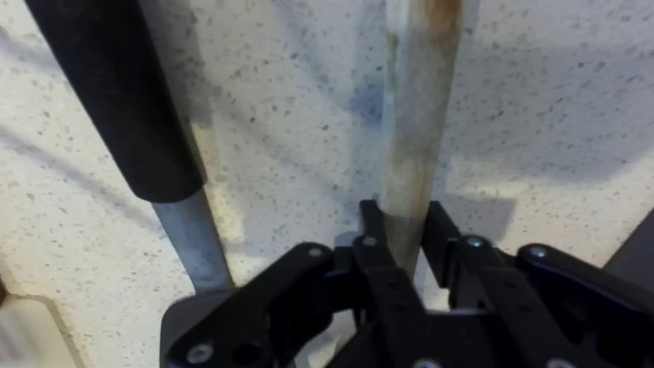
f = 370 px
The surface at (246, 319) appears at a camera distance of 9.0 cm.
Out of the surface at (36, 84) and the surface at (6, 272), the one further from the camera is the surface at (6, 272).
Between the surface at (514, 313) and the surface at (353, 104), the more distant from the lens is the surface at (353, 104).
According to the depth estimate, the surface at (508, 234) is 21.2 cm from the camera.
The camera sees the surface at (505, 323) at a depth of 8.3 cm.
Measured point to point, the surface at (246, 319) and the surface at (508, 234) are 17.2 cm apart.
